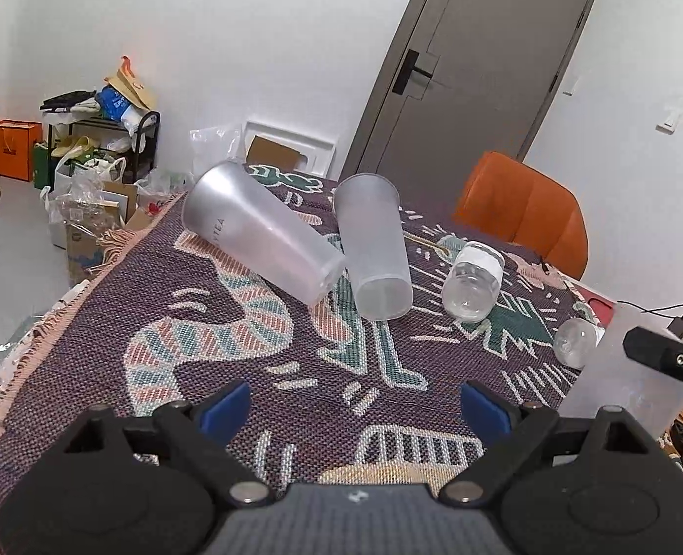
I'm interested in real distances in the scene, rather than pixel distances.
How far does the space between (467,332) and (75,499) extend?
1.266 feet

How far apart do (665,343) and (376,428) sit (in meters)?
0.194

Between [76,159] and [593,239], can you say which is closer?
[593,239]

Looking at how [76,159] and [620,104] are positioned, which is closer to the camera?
[620,104]

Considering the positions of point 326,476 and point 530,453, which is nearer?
point 530,453

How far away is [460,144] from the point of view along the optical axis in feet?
5.658

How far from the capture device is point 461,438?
0.843 feet

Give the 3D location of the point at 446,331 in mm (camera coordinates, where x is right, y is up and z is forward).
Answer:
(110, -57, 372)

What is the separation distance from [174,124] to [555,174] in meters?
1.878

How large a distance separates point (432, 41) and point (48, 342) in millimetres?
1810

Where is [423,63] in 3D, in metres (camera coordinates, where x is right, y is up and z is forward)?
(0.372, 1.024, 1.501)

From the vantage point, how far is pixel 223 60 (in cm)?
147.2

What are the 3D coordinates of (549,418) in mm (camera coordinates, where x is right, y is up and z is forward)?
(56, -38, 82)

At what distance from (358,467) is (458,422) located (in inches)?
4.02

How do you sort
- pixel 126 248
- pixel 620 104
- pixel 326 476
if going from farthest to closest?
pixel 620 104
pixel 126 248
pixel 326 476

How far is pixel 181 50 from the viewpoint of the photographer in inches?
55.75

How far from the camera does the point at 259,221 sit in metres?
0.316

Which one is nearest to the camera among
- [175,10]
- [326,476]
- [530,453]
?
[530,453]

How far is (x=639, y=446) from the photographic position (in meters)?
0.062

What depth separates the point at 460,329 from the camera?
382mm

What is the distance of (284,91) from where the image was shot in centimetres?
158.6

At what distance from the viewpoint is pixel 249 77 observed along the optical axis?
153.5cm

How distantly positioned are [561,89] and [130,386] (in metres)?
2.077
